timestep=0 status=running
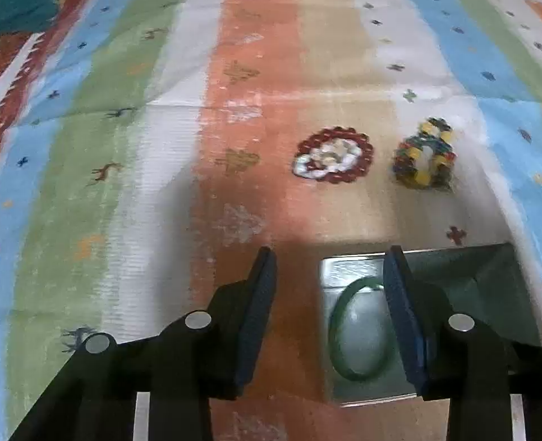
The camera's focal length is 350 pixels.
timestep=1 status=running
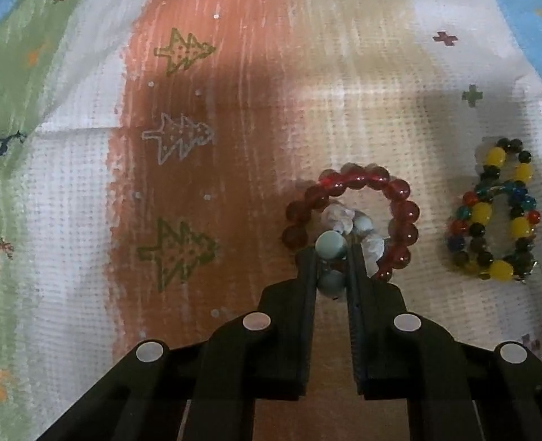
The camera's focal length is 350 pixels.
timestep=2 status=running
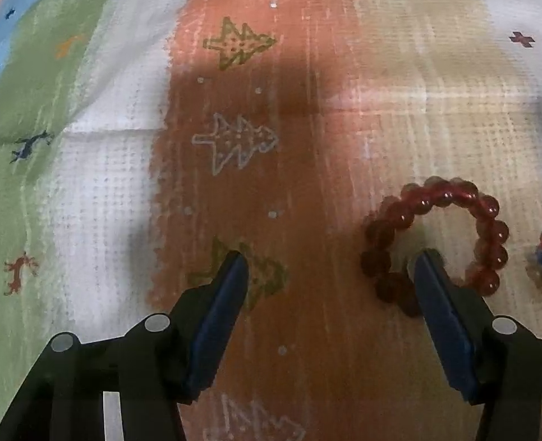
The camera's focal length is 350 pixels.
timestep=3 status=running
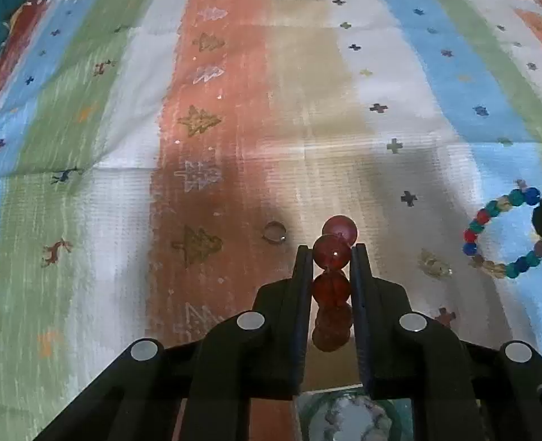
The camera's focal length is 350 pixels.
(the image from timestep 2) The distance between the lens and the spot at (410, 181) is 155 millimetres.
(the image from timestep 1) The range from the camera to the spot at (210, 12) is 215 millimetres.
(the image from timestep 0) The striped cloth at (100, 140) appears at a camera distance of 336 millimetres.
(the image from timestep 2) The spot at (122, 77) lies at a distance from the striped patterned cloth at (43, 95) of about 71 millimetres.
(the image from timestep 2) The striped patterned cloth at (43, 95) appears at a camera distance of 191 millimetres.
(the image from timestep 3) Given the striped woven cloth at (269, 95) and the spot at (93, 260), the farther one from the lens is the striped woven cloth at (269, 95).
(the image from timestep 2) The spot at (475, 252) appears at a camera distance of 143 millimetres.
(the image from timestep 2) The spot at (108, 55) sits 191 millimetres from the camera.
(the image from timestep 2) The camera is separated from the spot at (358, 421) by 129 millimetres.
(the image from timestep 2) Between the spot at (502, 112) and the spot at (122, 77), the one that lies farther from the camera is the spot at (122, 77).
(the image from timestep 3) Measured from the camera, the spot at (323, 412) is 218 millimetres away.
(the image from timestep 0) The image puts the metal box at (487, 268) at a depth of 223 millimetres.
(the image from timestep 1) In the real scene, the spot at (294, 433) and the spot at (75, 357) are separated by 121 millimetres, point to point.
